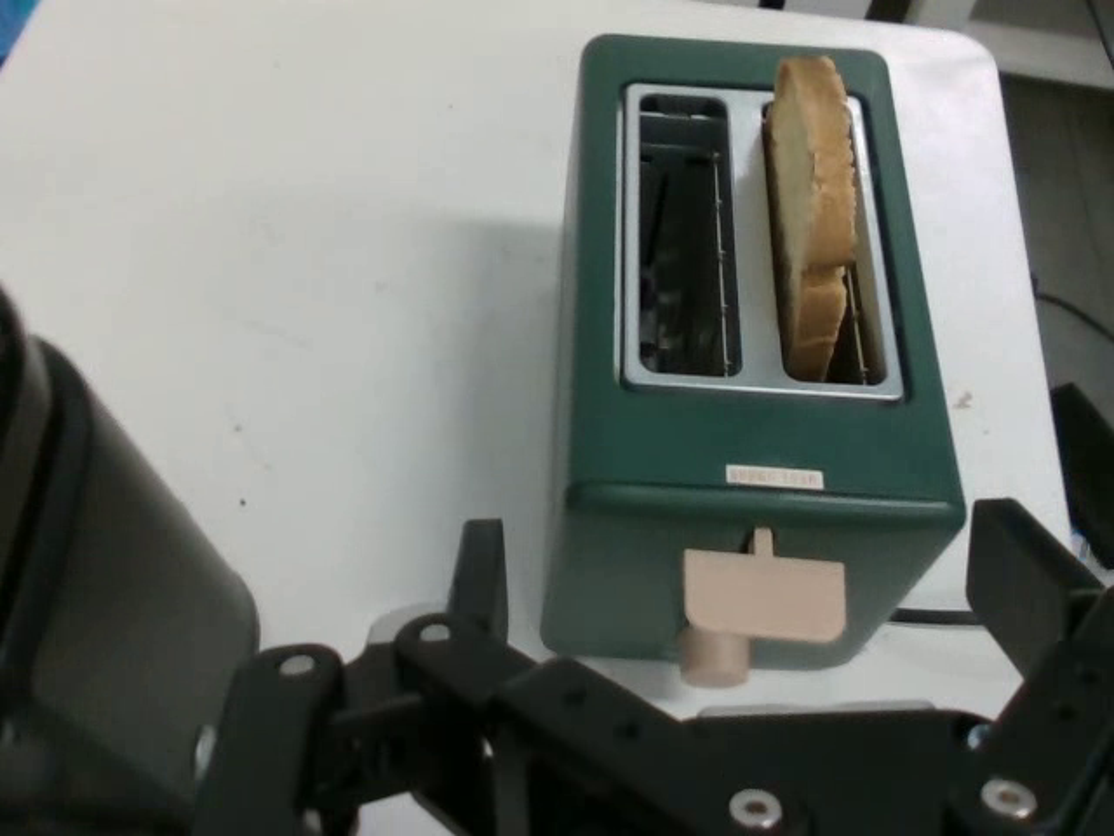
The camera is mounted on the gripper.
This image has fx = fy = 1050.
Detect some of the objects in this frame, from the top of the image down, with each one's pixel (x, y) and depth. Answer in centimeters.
1. bread slice: [810, 152]; 33.8 cm
2. green toaster: [683, 429]; 33.3 cm

